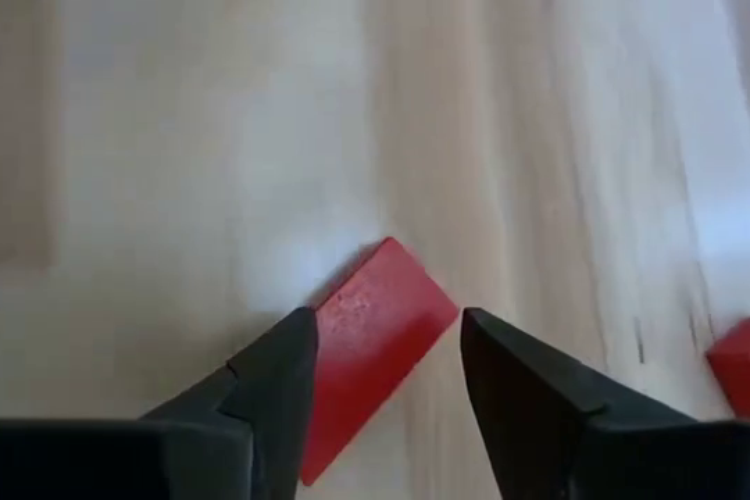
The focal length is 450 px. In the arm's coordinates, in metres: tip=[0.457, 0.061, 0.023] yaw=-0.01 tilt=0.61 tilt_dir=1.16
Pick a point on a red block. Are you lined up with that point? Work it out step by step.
Red block: at (371, 340)
Where the gripper would land if lowered vertically: (371, 331)
Gap right in the image ≈ 0.000 m
Gap up in the image ≈ -0.002 m
Image right, in the arm's axes = (cos(yaw), sin(yaw)) = (cos(-0.01), sin(-0.01)) = (1.000, -0.010)
Image up, in the arm's axes = (-sin(yaw), cos(yaw)) = (0.010, 1.000)
Move = gap right * image right + gap up * image up = 0.000 * (1.000, -0.010) + (-0.002) * (0.010, 1.000) = (0.000, -0.002) m
New position = tip + move = (0.457, 0.061) + (0.000, -0.002) = (0.457, 0.059) m
Distance to move = sqrt(0.000^2 + (-0.002)^2) = 0.002 m
Lined up (within 0.02 m)? 0.002 < 0.02, so yes
